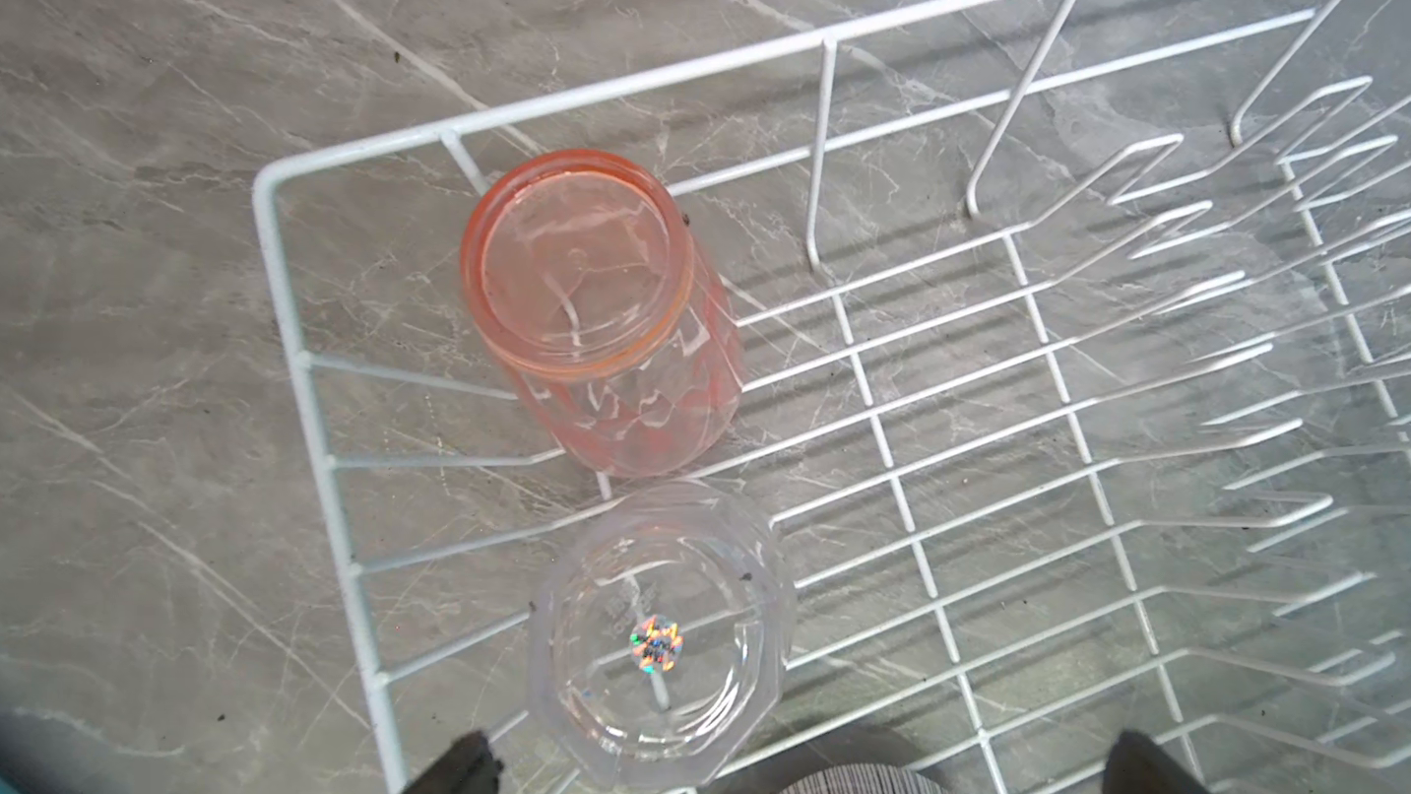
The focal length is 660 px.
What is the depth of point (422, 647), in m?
0.265
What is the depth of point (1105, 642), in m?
0.292
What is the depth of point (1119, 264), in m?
0.321
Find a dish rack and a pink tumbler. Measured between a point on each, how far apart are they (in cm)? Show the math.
Dish rack: pixel (1369, 528), depth ≈ 31.3 cm
Pink tumbler: pixel (594, 291), depth ≈ 17.9 cm
Offset in the image plane ≈ 33.6 cm
Depth offset = 31.3 − 17.9 = 13.4 cm
Distance = √(offset in the image plane² + depth offset²) = √(33.6² + 13.4²) = 36.2 cm
